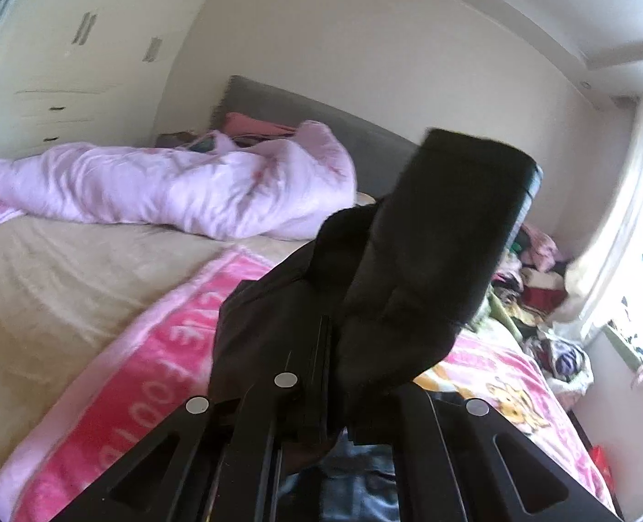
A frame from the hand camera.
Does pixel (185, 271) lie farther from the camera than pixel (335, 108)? nope
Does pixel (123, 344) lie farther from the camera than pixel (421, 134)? nope
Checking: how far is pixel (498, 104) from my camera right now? Estimated at 6 feet.
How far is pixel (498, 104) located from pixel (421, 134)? I get 3 feet.
